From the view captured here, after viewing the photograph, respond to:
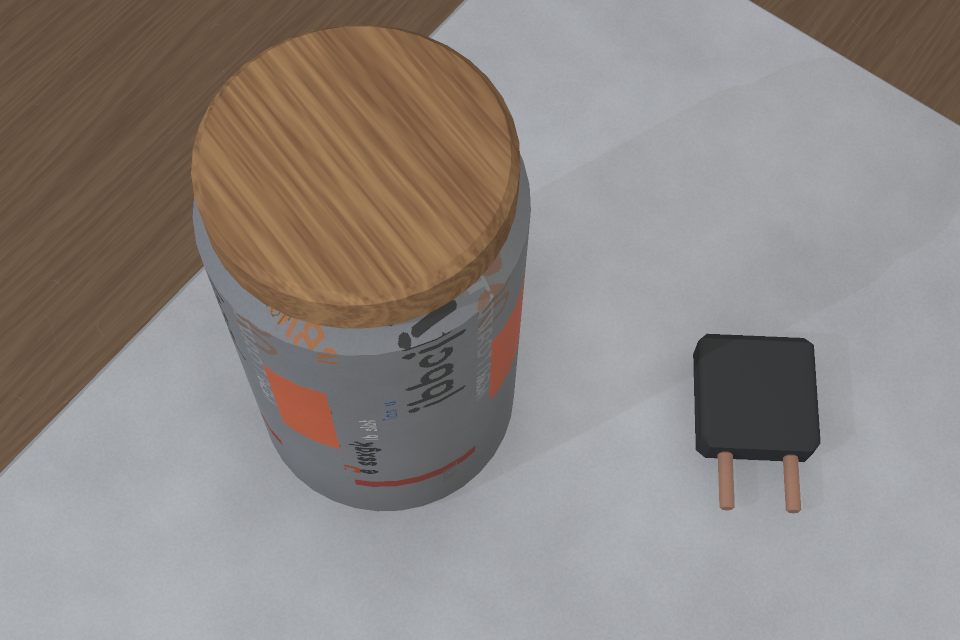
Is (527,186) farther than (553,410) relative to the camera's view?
No

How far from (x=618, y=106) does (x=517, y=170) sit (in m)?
0.179

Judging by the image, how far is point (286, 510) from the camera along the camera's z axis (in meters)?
0.386

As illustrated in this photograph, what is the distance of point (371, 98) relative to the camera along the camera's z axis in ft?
0.927

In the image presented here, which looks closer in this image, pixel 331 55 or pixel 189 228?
pixel 331 55

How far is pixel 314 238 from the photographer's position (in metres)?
0.268

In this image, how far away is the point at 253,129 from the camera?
0.915ft

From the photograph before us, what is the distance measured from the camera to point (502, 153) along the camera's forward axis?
0.277 metres

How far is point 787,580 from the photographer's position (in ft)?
1.244

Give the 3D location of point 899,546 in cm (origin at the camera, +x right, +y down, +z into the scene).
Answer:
(12.1, 6.5, 38.4)

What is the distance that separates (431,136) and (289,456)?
0.125 metres

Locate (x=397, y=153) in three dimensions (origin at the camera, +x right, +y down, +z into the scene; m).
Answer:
(-0.017, -0.035, 0.277)

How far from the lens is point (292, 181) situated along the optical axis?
274mm

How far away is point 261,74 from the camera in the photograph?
28.5 centimetres

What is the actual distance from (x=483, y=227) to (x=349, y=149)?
3.3 cm

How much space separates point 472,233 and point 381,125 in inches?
1.26

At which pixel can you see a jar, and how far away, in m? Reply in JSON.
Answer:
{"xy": [368, 257], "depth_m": 0.266}

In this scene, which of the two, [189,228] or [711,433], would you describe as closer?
[711,433]
